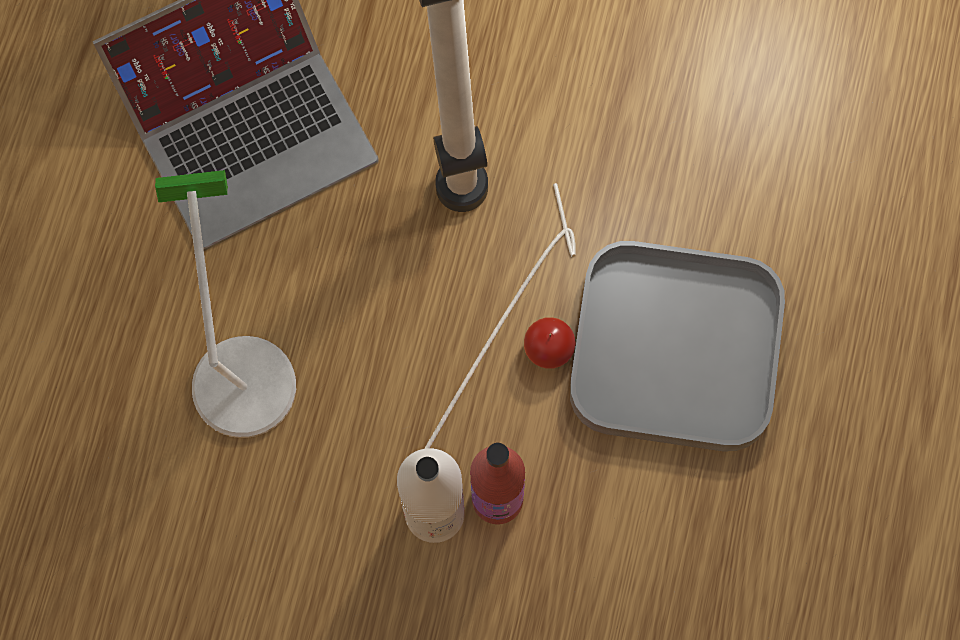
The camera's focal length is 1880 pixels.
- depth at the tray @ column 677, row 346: 2.8 m
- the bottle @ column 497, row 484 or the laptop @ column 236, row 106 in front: the bottle
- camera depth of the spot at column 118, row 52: 2.8 m
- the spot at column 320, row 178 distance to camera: 2.9 m
